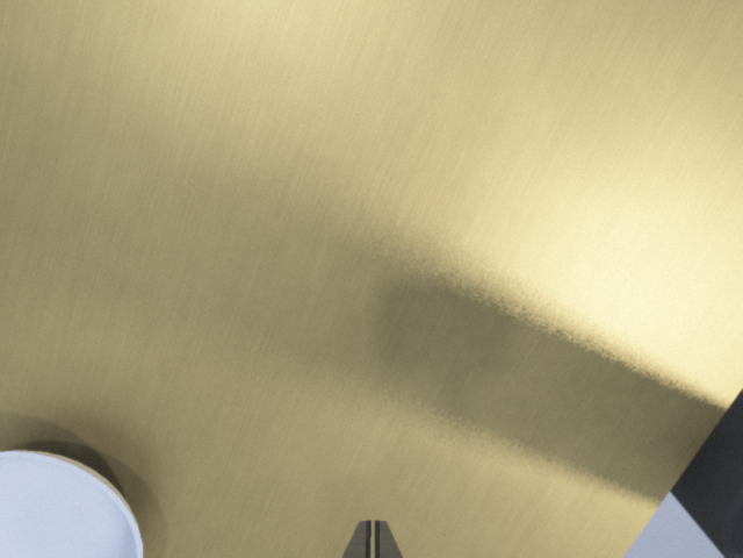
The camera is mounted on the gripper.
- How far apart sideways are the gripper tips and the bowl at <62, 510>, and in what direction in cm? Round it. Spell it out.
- left by sixteen centimetres
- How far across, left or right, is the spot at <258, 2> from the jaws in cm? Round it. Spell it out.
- left by five centimetres
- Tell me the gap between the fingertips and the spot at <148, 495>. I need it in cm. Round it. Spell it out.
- nineteen centimetres
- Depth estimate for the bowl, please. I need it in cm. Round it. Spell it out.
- twenty-seven centimetres
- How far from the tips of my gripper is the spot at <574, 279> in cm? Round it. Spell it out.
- fifteen centimetres
